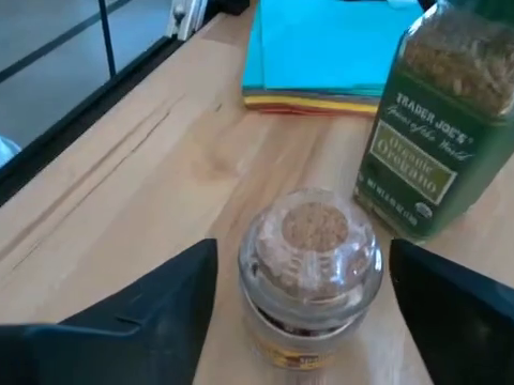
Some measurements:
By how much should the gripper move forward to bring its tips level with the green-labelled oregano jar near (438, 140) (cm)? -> About 1.8 centimetres
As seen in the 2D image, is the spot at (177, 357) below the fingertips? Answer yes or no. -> Yes
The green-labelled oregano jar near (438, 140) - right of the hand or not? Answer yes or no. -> Yes
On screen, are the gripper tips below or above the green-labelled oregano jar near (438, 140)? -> Below
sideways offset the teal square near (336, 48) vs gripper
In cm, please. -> Right: 3.1 centimetres
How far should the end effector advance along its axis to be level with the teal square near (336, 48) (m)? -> About 0.153 metres
